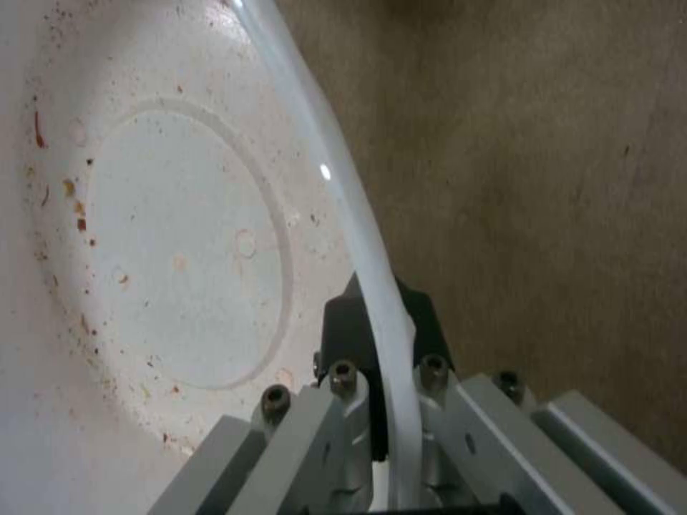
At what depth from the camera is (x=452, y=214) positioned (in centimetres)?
70.1

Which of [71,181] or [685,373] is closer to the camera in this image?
[71,181]

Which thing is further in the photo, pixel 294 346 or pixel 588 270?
pixel 588 270

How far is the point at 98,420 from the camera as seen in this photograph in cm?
18.6

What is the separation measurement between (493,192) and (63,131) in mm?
668

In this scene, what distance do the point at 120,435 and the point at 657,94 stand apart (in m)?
0.808

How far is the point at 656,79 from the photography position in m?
0.575

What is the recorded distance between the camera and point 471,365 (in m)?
0.738

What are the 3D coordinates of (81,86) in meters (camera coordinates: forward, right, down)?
(0.151, -0.114, -0.057)

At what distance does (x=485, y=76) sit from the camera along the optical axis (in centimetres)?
65.0

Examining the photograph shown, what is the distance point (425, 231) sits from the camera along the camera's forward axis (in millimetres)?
722

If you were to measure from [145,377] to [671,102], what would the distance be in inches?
31.45

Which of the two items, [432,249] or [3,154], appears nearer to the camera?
[3,154]

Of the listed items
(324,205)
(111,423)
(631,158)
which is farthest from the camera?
(631,158)

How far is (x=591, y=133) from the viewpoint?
61.4 centimetres

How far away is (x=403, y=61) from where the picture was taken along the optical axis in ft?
2.261

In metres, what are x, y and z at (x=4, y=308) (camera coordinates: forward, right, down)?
(0.165, -0.162, 0.018)

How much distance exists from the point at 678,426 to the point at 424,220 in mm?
555

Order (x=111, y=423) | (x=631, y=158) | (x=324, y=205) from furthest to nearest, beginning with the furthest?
(x=631, y=158), (x=111, y=423), (x=324, y=205)

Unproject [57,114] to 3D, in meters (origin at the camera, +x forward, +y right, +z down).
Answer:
(0.155, -0.128, -0.049)

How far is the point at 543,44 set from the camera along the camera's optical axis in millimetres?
615

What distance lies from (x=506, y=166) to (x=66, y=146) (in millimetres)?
673

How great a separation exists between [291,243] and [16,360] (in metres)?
0.147
